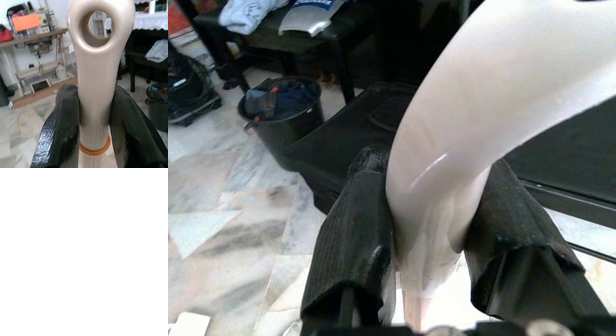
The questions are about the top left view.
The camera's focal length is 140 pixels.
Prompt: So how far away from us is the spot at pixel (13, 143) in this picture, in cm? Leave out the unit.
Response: 120.6

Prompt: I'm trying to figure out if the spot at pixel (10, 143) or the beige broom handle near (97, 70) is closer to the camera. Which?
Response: beige broom handle near (97, 70)

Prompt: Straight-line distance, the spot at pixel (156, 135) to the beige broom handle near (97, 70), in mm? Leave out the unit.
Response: 38

